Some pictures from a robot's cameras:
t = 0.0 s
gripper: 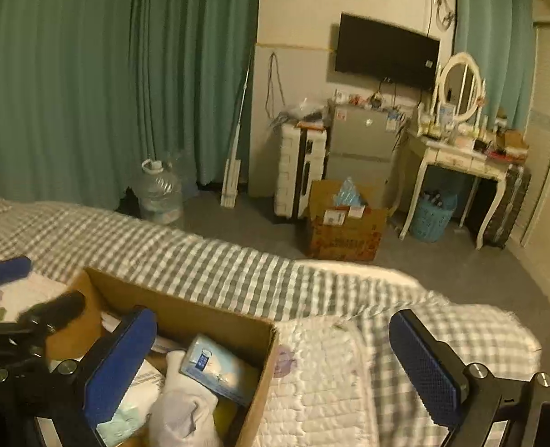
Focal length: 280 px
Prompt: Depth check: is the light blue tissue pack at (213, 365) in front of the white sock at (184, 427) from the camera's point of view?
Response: no

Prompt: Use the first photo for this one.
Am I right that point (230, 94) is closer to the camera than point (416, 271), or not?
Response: no

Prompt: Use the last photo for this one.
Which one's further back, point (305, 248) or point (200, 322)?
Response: point (305, 248)

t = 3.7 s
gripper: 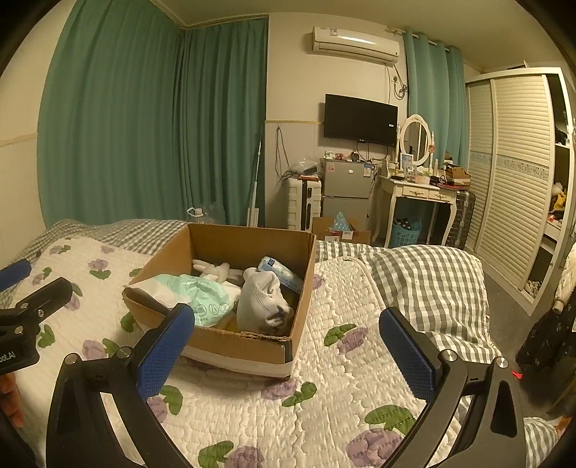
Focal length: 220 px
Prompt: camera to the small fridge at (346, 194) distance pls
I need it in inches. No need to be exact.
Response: 69

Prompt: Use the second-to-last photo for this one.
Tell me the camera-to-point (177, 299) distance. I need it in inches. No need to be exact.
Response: 9

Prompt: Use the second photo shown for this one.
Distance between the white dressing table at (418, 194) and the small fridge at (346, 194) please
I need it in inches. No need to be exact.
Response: 26

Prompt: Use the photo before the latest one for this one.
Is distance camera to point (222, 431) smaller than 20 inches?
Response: yes

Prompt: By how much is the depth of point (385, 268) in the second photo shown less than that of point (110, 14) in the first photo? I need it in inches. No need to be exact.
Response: 34

